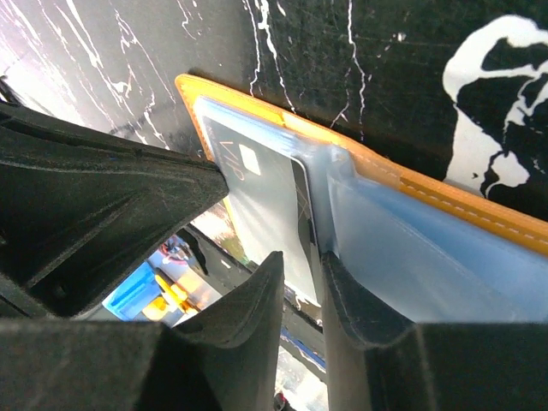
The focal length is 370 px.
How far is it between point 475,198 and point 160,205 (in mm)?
113

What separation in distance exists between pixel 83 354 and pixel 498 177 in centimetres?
8.1

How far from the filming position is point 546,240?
0.08 m

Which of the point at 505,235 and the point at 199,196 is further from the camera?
the point at 199,196

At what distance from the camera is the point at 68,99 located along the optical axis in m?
0.33

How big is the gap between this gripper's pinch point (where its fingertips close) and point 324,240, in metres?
0.02

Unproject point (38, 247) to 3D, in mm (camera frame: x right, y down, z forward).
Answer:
(-78, 14, 130)

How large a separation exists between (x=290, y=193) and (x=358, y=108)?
1.71 inches

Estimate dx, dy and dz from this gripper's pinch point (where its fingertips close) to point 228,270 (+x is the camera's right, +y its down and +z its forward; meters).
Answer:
(-0.053, 0.039, 0.200)

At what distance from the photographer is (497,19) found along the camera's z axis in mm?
59

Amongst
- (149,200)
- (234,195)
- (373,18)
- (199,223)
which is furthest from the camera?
(199,223)

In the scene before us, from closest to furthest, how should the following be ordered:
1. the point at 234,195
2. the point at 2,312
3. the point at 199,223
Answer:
the point at 2,312
the point at 234,195
the point at 199,223

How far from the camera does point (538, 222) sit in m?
0.08

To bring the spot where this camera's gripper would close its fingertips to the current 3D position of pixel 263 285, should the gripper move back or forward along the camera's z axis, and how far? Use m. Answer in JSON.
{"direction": "back", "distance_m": 0.044}

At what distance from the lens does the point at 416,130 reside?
86 mm

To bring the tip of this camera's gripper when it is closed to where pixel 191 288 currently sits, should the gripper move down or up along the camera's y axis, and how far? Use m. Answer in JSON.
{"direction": "down", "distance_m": 0.116}

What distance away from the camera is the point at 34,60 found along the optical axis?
0.31 metres

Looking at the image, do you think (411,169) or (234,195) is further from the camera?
(234,195)

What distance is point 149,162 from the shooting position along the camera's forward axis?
5.49 inches

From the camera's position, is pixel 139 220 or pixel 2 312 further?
pixel 139 220

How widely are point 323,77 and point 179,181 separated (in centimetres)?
7.5

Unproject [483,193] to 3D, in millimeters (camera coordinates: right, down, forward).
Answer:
(49, -3, 83)

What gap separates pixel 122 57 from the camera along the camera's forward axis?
7.23 inches

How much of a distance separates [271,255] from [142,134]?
0.15m

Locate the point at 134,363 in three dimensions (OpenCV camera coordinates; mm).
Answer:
(-13, 15, 36)

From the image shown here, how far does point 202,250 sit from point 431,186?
30.7cm

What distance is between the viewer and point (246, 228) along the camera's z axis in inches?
7.41
